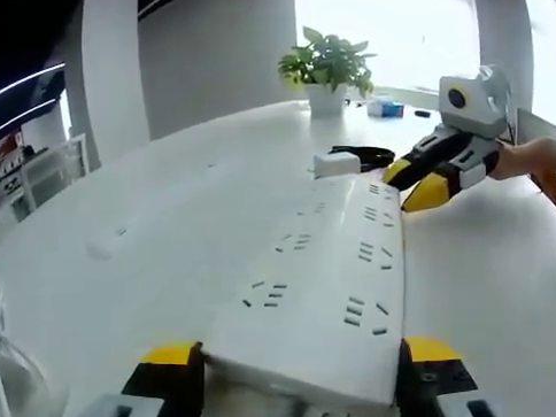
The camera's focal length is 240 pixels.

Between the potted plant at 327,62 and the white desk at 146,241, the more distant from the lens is the potted plant.
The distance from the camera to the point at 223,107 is 2.428 metres.
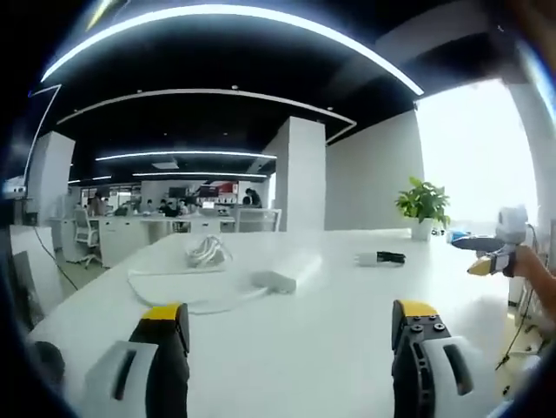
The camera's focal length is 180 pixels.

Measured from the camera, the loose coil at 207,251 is 0.430 metres away.
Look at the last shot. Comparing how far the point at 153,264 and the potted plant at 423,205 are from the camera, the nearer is the point at 153,264.
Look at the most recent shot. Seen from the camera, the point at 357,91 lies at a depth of 2.022 metres.
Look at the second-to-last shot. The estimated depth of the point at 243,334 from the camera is 0.095 metres.
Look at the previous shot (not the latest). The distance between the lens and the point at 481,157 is 0.176 metres.
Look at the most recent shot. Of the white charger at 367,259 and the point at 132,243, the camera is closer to the white charger at 367,259.
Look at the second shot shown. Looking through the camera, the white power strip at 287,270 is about 0.330 metres away.
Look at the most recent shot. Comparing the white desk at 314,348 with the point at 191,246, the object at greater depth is the point at 191,246.
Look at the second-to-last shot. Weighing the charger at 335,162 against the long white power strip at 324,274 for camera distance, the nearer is the long white power strip.
